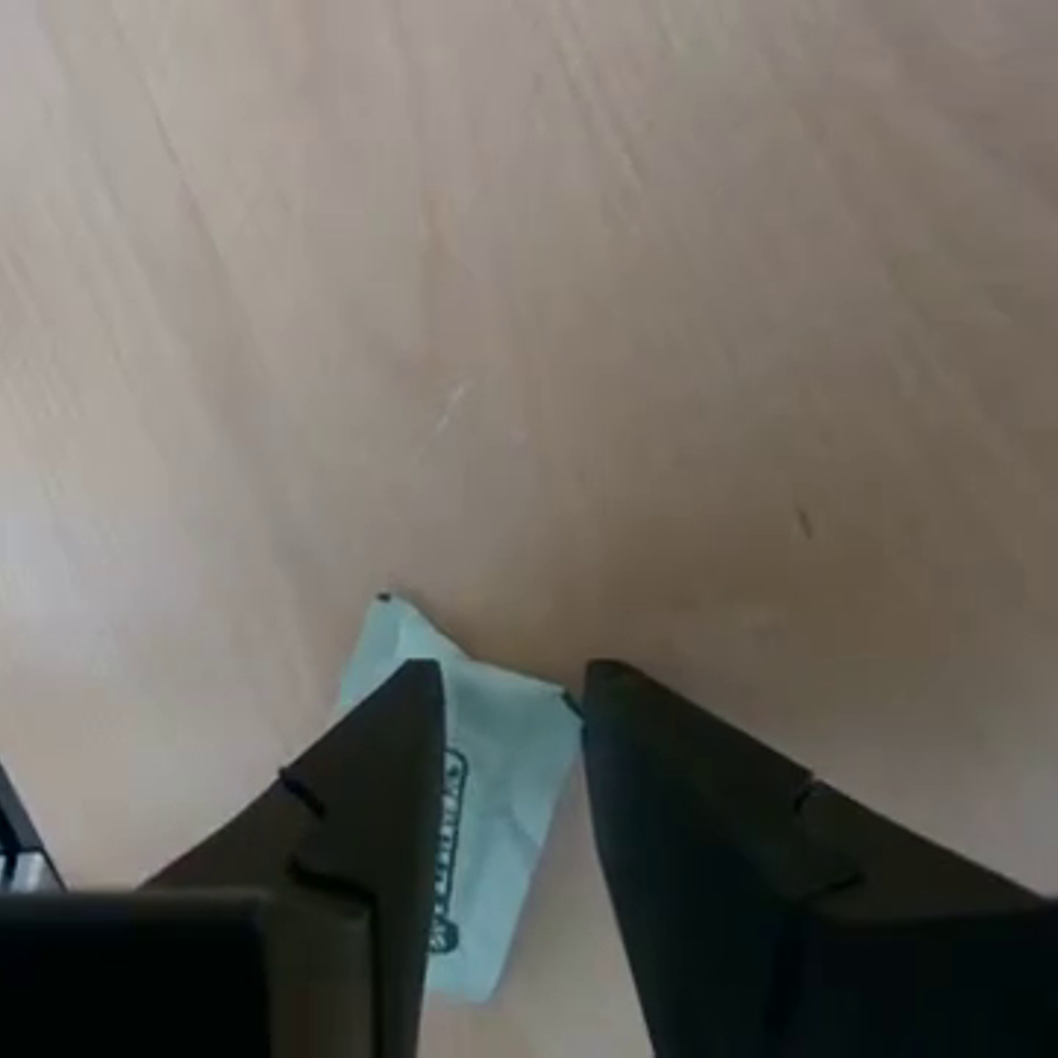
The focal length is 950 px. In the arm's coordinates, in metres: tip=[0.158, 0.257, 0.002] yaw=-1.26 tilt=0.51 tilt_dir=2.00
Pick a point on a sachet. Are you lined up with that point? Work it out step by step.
Sachet: at (471, 733)
Spot straight below the gripper: (515, 691)
Error right in the image ≈ -0.004 m
Error up in the image ≈ -0.007 m
Image right, in the arm's axes = (cos(yaw), sin(yaw)) = (cos(-1.26), sin(-1.26)) = (0.306, -0.952)
Image up, in the arm's axes = (-sin(yaw), cos(yaw)) = (0.952, 0.306)
Move = error right × image right + error up × image up = -0.004 × (0.306, -0.952) + (-0.007) × (0.952, 0.306) = (-0.008, 0.002) m
New position = tip + move = (0.158, 0.257) + (-0.008, 0.002) = (0.150, 0.259) m
Length of the move = √((-0.008)² + 0.002²) = 0.008 m
Lined up (within 0.02 m)? 0.008 < 0.02, so yes
